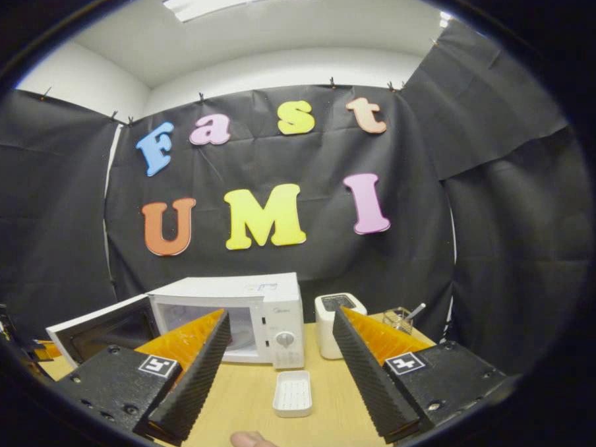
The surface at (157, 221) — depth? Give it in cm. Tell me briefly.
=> The surface at (157, 221) sits 84.6 cm from the camera.
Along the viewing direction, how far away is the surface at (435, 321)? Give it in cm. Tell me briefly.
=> The surface at (435, 321) is at a depth of 80.6 cm.
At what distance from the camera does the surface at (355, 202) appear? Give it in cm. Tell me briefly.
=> The distance from the camera to the surface at (355, 202) is 92.1 cm.
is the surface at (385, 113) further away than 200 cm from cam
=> No.
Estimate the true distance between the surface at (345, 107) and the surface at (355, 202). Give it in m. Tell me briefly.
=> The 3D distance between the surface at (345, 107) and the surface at (355, 202) comes to 0.635 m.
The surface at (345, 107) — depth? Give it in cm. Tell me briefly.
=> From where the picture was taken, the surface at (345, 107) is about 101.3 cm away.
